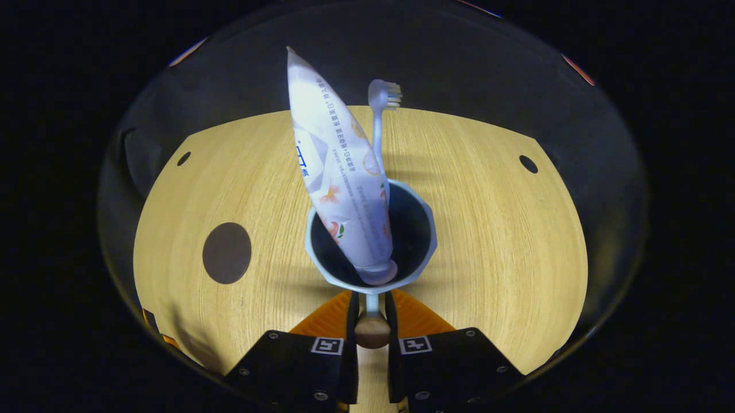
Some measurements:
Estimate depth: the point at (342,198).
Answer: 0.080 meters
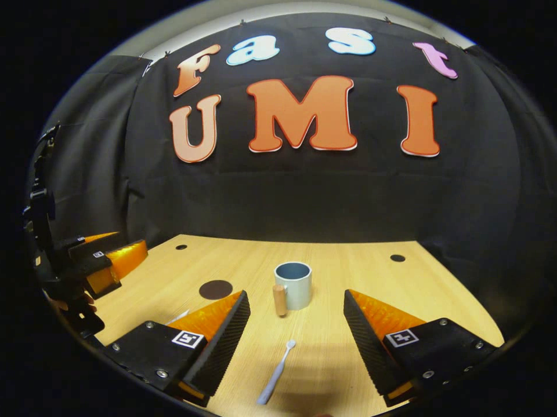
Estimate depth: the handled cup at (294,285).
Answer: 0.343 meters
